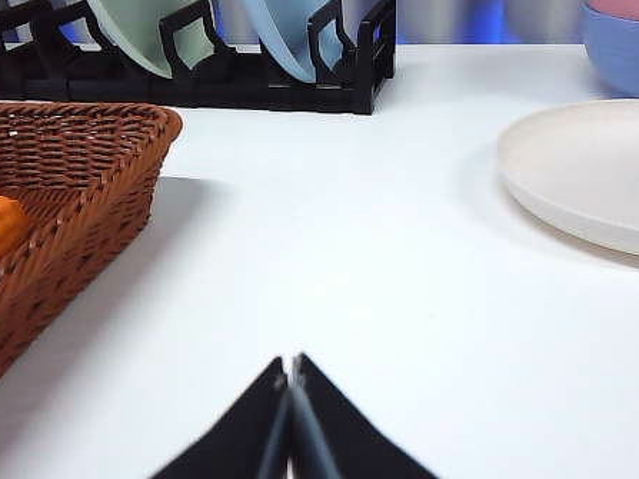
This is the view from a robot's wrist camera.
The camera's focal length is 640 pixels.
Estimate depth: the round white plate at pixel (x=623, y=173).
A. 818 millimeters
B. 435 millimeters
B
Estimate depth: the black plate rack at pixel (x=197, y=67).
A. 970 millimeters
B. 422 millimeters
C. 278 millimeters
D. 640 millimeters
D
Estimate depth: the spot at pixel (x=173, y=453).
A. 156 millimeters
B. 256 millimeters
B
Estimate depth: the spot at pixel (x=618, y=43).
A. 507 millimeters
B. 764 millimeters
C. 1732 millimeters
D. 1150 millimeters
A
